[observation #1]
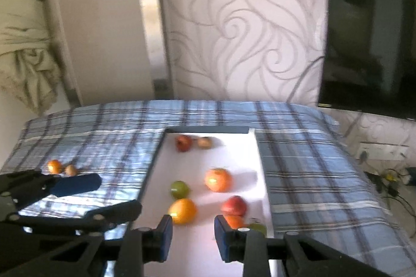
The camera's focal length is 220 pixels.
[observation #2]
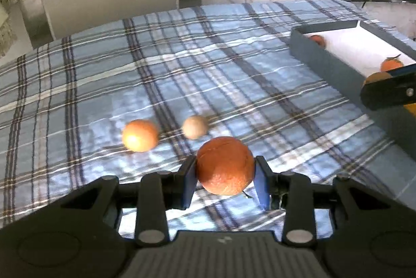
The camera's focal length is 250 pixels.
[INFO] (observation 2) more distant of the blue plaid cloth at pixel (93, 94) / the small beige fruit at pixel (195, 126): the blue plaid cloth
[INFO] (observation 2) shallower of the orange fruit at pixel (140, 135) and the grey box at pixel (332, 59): the orange fruit
